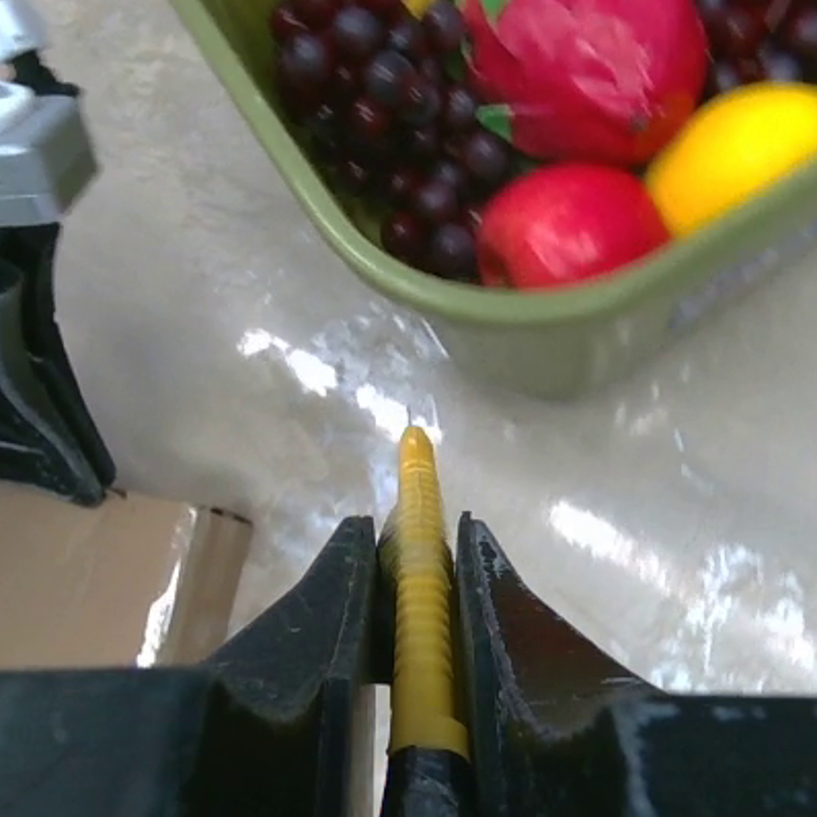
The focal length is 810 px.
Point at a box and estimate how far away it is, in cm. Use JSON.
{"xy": [128, 581], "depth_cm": 34.0}
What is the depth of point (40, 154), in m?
0.221
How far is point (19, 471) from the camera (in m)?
0.328
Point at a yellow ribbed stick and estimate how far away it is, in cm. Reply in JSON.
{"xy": [423, 723], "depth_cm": 9.4}
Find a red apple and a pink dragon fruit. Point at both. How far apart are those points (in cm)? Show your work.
Red apple: at (569, 222), depth ≈ 29.6 cm
Pink dragon fruit: at (588, 58), depth ≈ 30.3 cm
Offset across the image ≈ 6.5 cm
Depth offset = 30.3 - 29.6 = 0.7 cm
Straight-line distance = √(offset across the image² + depth offset²) = √(6.5² + 0.7²) = 6.5 cm
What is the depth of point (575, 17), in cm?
30.3
